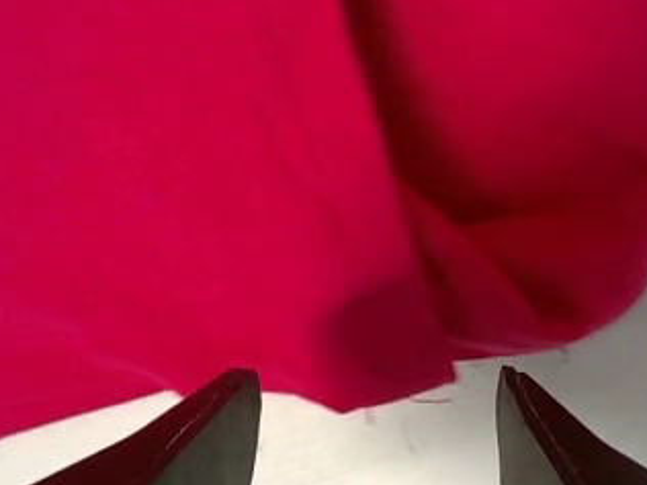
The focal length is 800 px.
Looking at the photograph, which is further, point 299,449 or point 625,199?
point 299,449

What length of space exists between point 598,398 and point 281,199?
0.091m

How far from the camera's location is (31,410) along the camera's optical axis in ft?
0.826

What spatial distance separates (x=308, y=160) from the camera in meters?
0.181

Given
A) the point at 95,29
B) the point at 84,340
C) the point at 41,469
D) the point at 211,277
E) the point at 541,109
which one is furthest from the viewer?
the point at 41,469

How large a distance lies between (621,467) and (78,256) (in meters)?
0.160

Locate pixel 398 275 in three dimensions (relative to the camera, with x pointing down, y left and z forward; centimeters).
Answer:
(0.8, -1.7, 18.2)

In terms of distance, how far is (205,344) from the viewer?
0.706 ft

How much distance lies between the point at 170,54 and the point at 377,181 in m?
0.053

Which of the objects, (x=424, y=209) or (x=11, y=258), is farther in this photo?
(x=11, y=258)

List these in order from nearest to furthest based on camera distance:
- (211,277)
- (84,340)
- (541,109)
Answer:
(541,109)
(211,277)
(84,340)

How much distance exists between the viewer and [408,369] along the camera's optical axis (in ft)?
0.624

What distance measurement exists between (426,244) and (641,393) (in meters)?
0.067

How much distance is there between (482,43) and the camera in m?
0.161

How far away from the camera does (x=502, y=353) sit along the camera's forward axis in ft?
0.586

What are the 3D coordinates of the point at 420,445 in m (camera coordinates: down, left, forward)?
(0.056, -0.027, 0.216)

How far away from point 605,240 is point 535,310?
2.1 centimetres

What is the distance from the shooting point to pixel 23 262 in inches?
8.78

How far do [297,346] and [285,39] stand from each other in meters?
0.077

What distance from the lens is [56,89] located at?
0.644 feet

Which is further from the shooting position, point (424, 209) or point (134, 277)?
point (134, 277)

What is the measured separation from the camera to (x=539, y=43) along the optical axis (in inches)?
6.21

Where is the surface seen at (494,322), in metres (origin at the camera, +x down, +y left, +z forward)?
(0.018, -0.038, 0.173)
